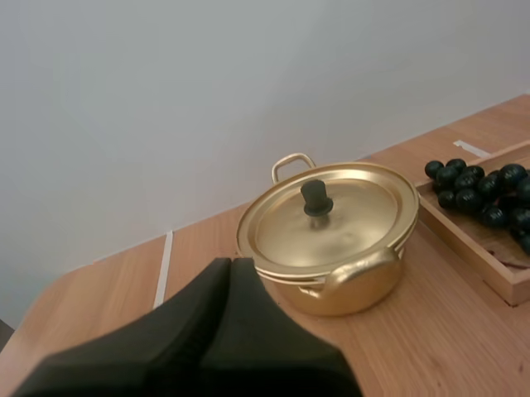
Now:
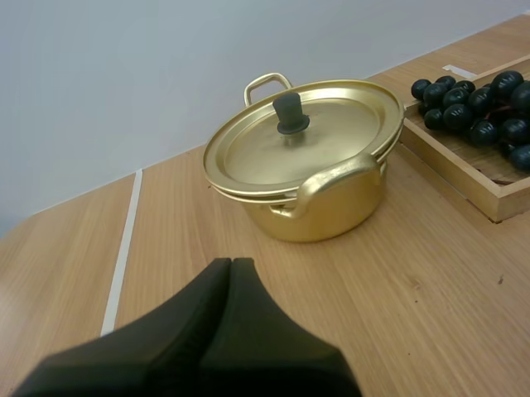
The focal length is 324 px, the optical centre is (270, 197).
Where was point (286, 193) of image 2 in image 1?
[315, 278]
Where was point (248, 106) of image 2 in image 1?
[275, 183]
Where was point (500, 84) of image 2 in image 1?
[506, 175]
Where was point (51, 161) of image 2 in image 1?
[92, 223]
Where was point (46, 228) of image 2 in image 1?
[82, 286]
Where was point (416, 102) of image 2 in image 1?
[429, 180]
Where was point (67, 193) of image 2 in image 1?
[102, 252]
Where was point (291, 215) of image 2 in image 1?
[318, 296]
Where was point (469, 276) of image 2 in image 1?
[490, 361]
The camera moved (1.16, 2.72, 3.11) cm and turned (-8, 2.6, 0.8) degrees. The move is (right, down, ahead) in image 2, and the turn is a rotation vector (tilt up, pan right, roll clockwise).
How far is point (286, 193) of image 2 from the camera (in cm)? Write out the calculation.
Same point in image 1: (315, 278)
Lens distortion: small
With the camera's turn undone = (315, 278) rotated by (8, -2.6, -0.8) degrees = (300, 230)
Parallax in y = 230 - 193 = 37 px
Pixels from centre = 230 - 197 = 33 px
Depth = (focal length · move down - pixels from centre · move ahead) / parallax = (324 · 2.72 - 33 · 3.11) / 37 = (881.28 - 102.63) / 37 = 778.65 / 37 = 21.0 cm
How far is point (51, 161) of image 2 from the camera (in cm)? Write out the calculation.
Same point in image 1: (92, 223)
Lens distortion: small
With the camera's turn undone = (92, 223) rotated by (8, -2.6, -0.8) degrees = (73, 180)
Parallax in x = 73 - 51 = 22 px
Pixels from centre = 73 - 270 = -197 px
Depth = (focal length · move right - pixels from centre · move ahead) / parallax = (324 · 1.16 - (-197) · 3.11) / 22 = (375.84 - (-612.67)) / 22 = 988.51 / 22 = 44.9 cm
